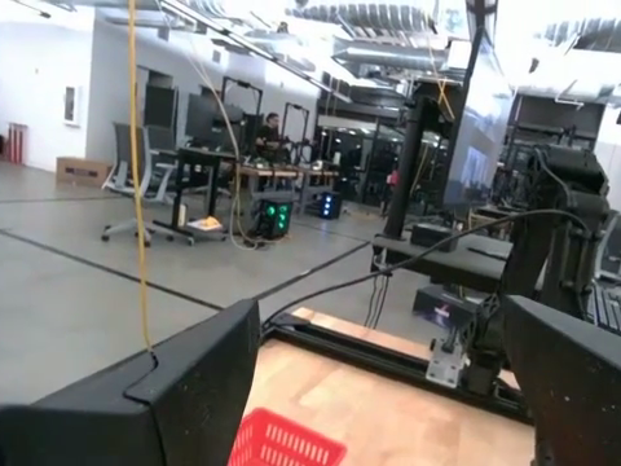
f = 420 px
Assess if point (120, 181) is at a larger distance from the camera than point (273, 214). Return JSON.
=> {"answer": false}
the depth at point (434, 302)? [m] Return JSON.
=> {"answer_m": 3.23}
how far between point (273, 214) and point (531, 435)
[m] Return JSON.
=> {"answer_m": 4.40}
Give me the range from the camera to point (1, 346). [m] Return JSON.
=> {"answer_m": 2.10}
Point (25, 53) from point (403, 322), distance? [m] Return JSON.
=> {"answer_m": 6.28}
Depth to point (403, 322), please. [m] Return JSON.
=> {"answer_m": 3.09}
How far are point (120, 181) and point (1, 346) from each other? [m] Return JSON.
=> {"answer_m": 2.15}
